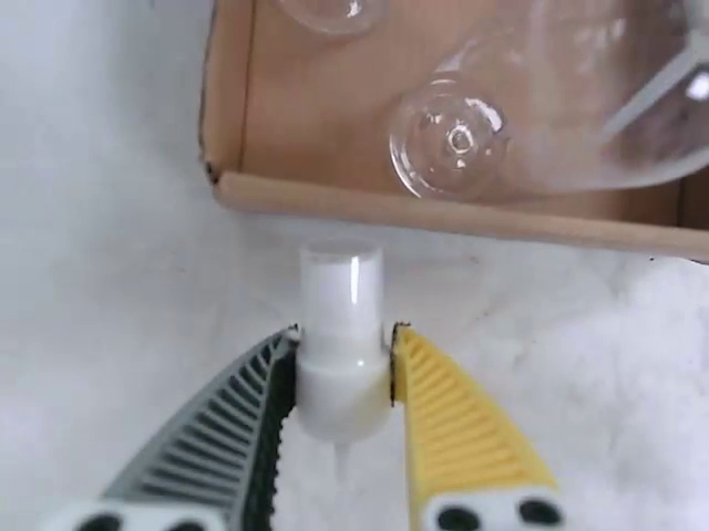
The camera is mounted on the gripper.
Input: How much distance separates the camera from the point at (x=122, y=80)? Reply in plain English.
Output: The camera is 0.152 metres from the point at (x=122, y=80).
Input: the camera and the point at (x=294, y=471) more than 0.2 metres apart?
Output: No.
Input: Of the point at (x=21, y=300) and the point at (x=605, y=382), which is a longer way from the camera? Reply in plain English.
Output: The point at (x=605, y=382) is the more distant one.
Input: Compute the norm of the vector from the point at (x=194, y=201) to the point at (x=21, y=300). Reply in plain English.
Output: Just about 0.058 metres.
